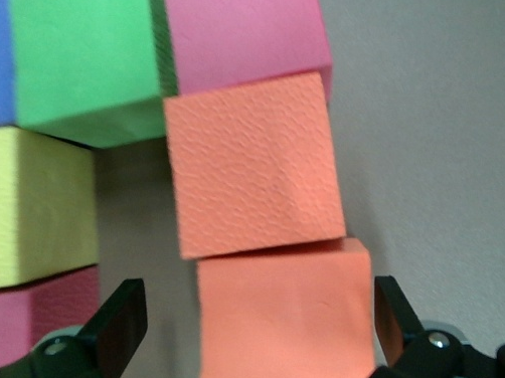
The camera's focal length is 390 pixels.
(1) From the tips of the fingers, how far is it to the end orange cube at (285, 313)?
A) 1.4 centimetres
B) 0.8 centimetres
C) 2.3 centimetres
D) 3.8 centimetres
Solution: D
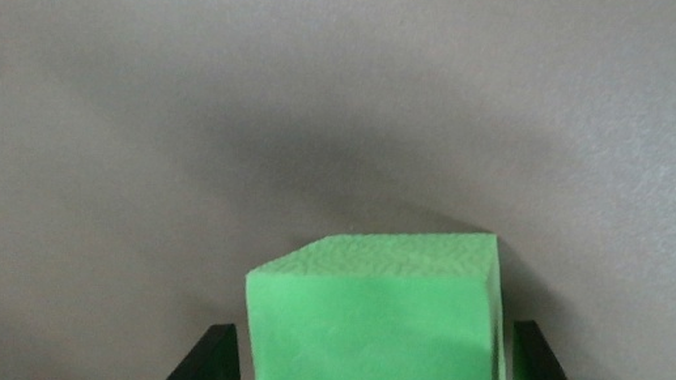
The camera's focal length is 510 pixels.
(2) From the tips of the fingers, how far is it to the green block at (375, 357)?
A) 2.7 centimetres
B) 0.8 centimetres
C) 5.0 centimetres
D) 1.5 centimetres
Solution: C
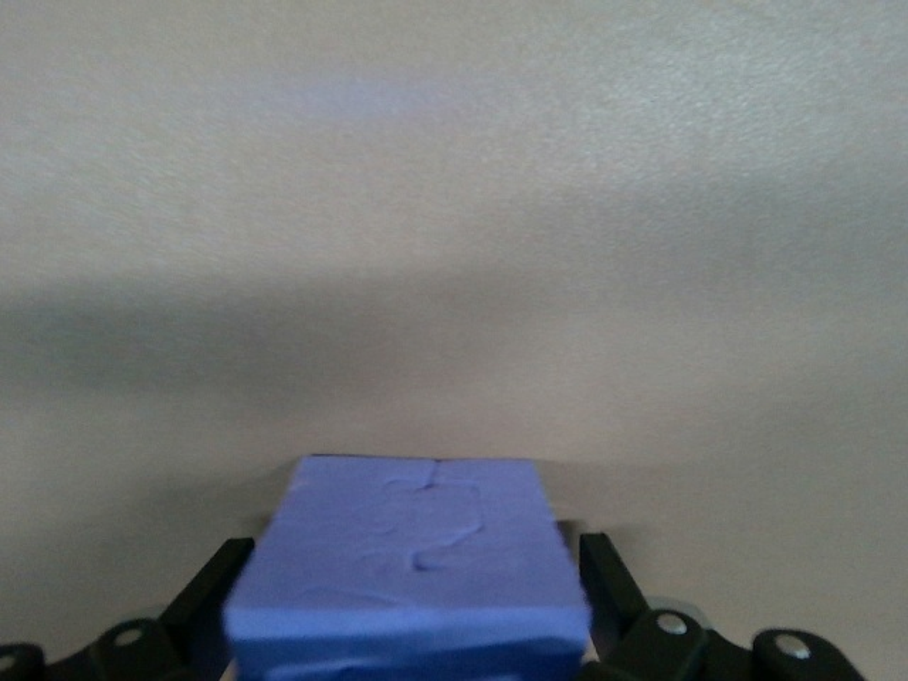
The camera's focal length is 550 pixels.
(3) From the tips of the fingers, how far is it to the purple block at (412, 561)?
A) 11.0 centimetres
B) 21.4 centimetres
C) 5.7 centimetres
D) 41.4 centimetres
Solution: C
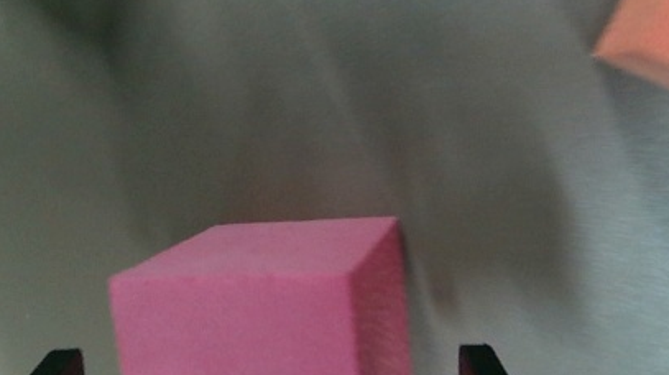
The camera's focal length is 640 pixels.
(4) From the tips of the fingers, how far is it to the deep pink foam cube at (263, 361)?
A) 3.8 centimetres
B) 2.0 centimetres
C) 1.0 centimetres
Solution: A
